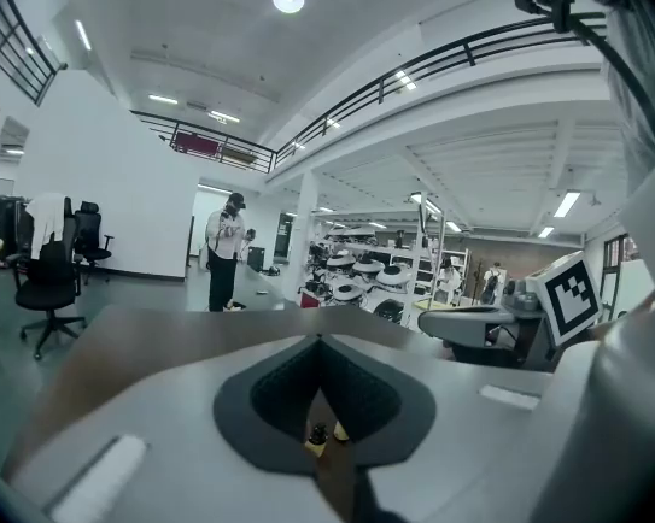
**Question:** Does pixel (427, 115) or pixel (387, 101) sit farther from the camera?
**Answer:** Pixel (387, 101).

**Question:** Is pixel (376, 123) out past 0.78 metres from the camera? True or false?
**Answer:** True.

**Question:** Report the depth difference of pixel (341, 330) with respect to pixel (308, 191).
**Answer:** -2.3 metres.

